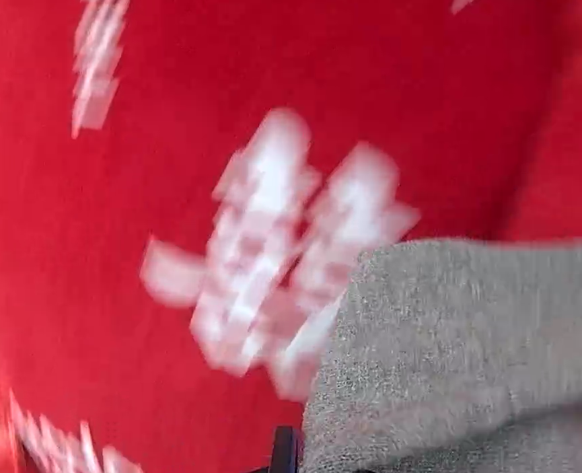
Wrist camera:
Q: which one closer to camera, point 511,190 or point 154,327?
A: point 511,190
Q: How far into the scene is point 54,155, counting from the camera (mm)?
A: 292
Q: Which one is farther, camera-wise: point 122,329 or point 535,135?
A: point 122,329
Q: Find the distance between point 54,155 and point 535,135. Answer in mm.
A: 359
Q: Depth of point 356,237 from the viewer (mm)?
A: 287
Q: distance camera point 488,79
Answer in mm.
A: 247
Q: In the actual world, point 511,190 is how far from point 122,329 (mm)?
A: 336
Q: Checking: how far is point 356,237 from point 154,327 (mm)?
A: 183
